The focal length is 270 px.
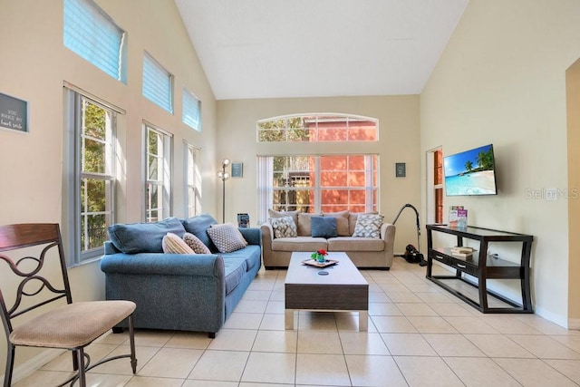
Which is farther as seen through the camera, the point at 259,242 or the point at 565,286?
the point at 259,242

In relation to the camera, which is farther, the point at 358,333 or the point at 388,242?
the point at 388,242

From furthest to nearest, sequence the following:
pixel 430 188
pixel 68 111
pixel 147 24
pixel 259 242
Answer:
pixel 430 188, pixel 259 242, pixel 147 24, pixel 68 111

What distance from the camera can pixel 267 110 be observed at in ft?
17.6

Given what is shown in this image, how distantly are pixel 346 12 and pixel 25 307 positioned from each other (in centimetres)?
450

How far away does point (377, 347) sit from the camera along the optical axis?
6.80 ft

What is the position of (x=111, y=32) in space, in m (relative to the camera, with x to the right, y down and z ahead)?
(-1.75, -1.58, 2.67)

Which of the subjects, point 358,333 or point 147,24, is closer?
point 358,333

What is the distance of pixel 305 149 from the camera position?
5.34m

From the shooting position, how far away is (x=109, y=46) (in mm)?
2633

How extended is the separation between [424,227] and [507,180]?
222 cm

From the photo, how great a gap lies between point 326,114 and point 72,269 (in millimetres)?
4555

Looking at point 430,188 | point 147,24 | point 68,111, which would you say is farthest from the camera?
point 430,188

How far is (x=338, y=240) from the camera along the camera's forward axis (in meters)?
4.29

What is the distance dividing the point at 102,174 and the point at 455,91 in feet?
15.2

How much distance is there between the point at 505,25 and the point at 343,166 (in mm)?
3029

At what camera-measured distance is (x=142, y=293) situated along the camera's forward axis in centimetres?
223

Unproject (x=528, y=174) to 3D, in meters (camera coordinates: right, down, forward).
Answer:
(2.39, -0.19, 2.73)

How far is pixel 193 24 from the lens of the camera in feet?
13.0

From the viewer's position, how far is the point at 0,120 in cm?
162

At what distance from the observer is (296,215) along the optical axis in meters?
4.94

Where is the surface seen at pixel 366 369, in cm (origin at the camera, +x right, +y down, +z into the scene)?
(51, 117, 181)

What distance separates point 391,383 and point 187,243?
2108 mm
